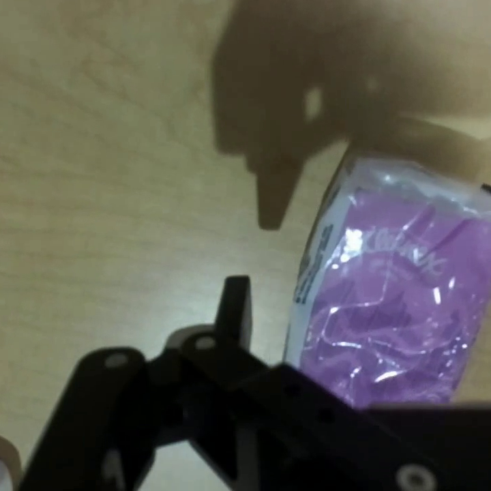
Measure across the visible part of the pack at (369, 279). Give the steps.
True span ≈ 6.5 cm
Edges: (302, 259), (483, 315)
Span in the image = √((483 - 302)² + (315 - 259)²) = 189 px
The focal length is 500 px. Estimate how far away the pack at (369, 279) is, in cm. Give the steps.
Distance = focal length · true span / span in the image = 500 · 6.5 / 189 = 17.2 cm
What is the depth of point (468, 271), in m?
0.164
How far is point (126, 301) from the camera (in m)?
0.200
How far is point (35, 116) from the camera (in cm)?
17.5
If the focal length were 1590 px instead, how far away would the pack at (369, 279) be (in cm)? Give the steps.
Distance = focal length · true span / span in the image = 1590 · 6.5 / 189 = 54.7 cm
